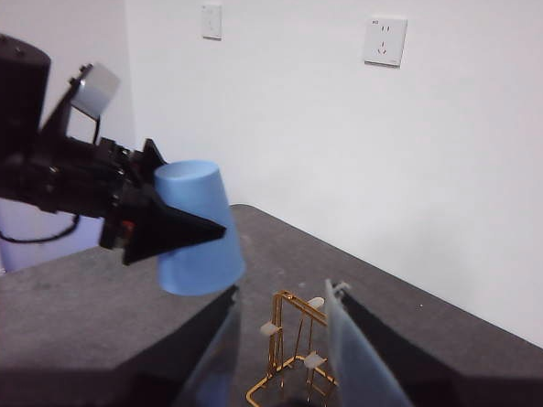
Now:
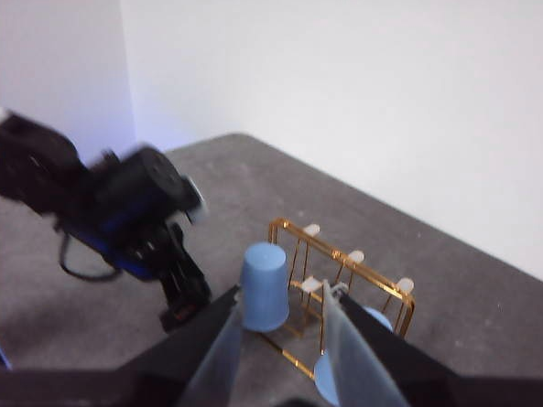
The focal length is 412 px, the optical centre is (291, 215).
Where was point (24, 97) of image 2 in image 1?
hidden
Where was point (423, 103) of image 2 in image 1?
[416, 177]
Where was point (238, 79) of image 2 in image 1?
[240, 155]
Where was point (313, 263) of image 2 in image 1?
[317, 337]
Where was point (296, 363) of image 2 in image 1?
out of view
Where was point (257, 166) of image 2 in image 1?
[259, 238]
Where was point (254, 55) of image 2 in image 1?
[255, 134]
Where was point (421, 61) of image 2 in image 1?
[412, 140]
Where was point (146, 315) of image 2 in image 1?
hidden
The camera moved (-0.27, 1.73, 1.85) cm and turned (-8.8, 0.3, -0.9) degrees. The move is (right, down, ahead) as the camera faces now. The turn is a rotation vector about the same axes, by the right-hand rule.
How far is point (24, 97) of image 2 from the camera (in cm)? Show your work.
In image 1: hidden, so can't triangulate
Depth by eye ~ 127.0 cm
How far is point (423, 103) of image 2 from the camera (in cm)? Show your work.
In image 1: (416, 177)
Lens distortion: small
With the camera's turn undone = (416, 177) rotated by (8.8, -0.3, 0.9) degrees = (418, 114)
Shift in y = 114 - 103 = 11 px
Pixels from centre = 114 - 215 = -101 px
Depth = (focal length * move down - pixels from centre * move ahead) / shift = (412 * 1.73 - (-101) * 1.85) / 11 = (712.76 - (-186.85)) / 11 = 899.61 / 11 = 81.8 cm
